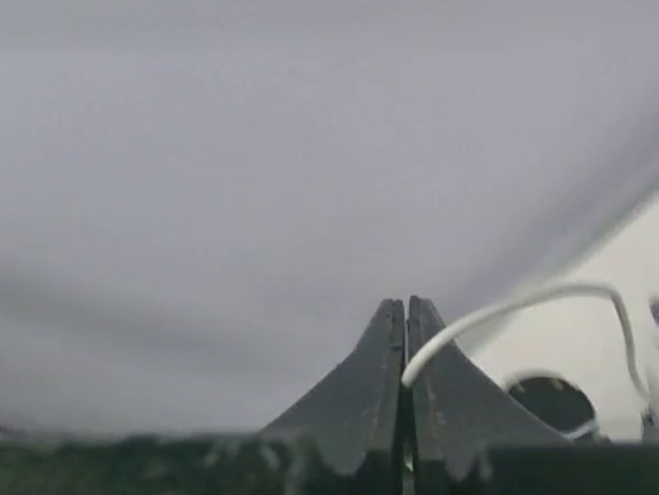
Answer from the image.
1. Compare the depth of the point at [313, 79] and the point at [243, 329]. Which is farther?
The point at [243, 329]
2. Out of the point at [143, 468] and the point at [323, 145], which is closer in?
The point at [143, 468]
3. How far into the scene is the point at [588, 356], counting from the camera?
Approximately 26.6 inches
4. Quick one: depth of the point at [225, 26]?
Approximately 22.9 inches
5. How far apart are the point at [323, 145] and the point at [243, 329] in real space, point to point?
Approximately 9.6 inches
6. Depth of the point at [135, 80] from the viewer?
Approximately 23.2 inches
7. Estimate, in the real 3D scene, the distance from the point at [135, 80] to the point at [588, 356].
Approximately 20.4 inches
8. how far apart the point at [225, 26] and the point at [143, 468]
Approximately 23.2 inches
